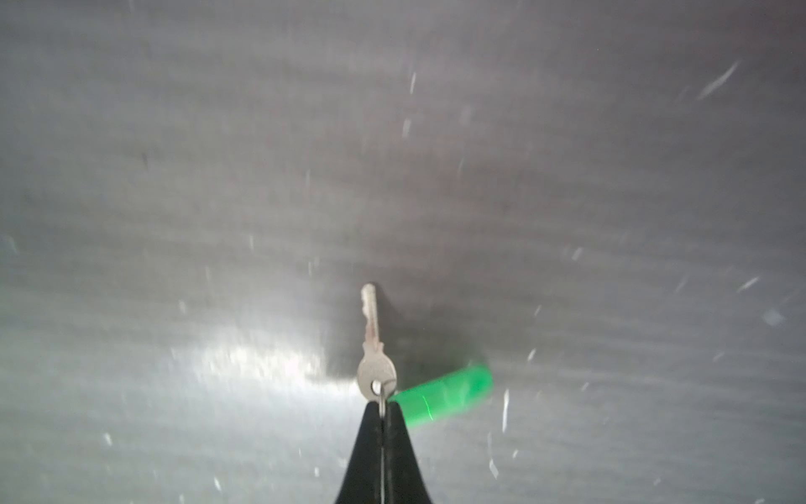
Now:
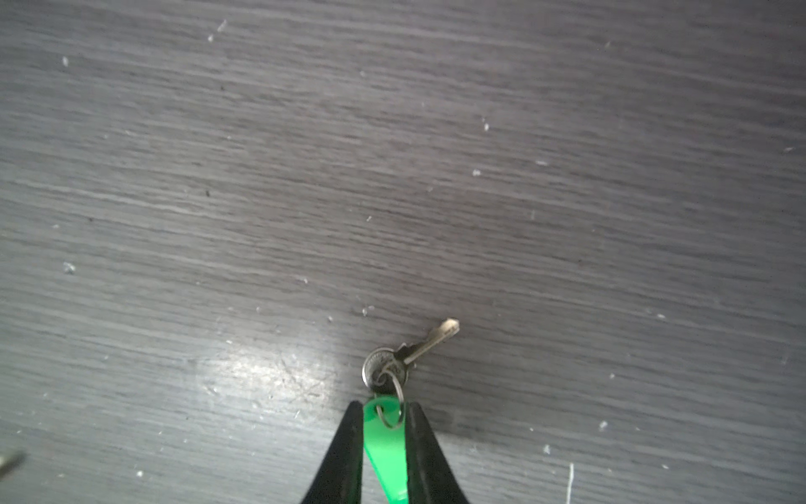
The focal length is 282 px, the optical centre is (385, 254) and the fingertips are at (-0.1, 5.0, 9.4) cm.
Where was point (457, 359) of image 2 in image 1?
[400, 305]
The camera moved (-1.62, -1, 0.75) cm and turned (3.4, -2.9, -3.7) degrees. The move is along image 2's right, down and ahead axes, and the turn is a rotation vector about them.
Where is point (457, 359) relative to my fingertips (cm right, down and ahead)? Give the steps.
Same point in image 1: (400, 305)
Lens distortion: small
Corrected for the turn = (400, 305) rotated by (-3.4, 2.9, 3.7) degrees = (411, 324)
Shift in x = 411 - 457 = -46 px
Pixels from centre = 411 - 385 = 26 px
Depth = (focal length · move right - pixels from centre · move ahead) / shift = (282 · (-1.62) - 26 · 0.75) / (-46) = (-456.84 - 19.5) / (-46) = -476.34 / (-46) = 10.4 cm
Right of the camera ≈ 2.6 cm
Down from the camera ≈ 3.6 cm
From the fingertips = (right, down, depth) - fingertips = (2.6, 3.6, 10.4) - (-0.1, 5.0, 9.4) = (2.7, -1.4, 1.0) cm
Between the fingers? maybe
